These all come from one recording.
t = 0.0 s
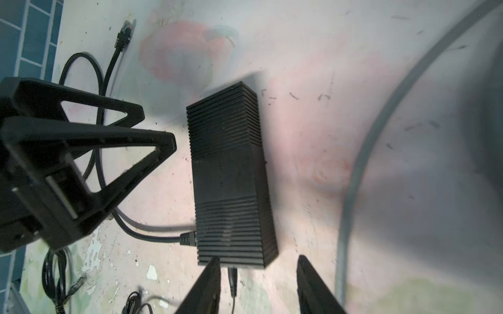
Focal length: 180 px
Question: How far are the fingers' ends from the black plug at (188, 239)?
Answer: About 106 millimetres

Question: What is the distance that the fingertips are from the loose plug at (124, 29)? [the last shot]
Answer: About 368 millimetres

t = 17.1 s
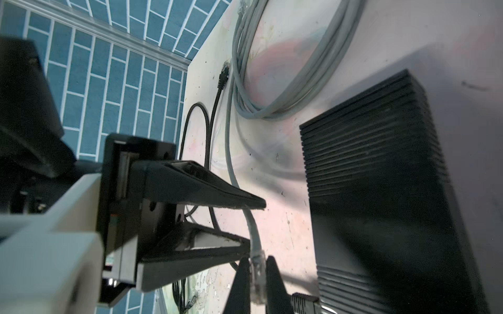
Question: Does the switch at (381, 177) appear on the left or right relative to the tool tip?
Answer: Right

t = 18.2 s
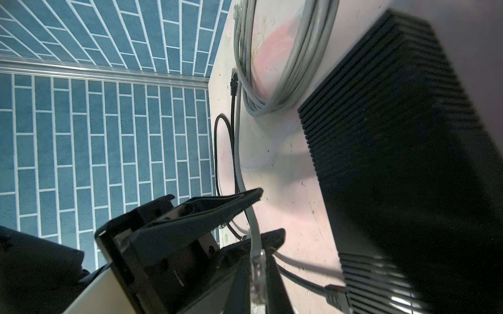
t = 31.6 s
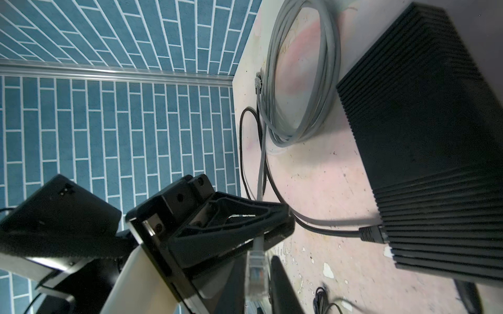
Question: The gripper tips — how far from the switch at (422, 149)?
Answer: About 113 millimetres

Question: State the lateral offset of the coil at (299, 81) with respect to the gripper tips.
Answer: 67 millimetres right

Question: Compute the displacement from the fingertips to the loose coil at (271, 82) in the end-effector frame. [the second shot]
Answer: 22 millimetres right, 75 millimetres up, 167 millimetres forward

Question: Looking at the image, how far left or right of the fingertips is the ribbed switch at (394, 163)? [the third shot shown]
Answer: 57 millimetres right

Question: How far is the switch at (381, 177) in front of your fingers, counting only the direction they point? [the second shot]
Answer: About 13 millimetres

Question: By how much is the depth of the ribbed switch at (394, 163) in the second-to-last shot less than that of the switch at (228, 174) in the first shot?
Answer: 78 millimetres

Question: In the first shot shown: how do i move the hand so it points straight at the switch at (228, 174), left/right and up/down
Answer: 21 millimetres left, 13 millimetres up

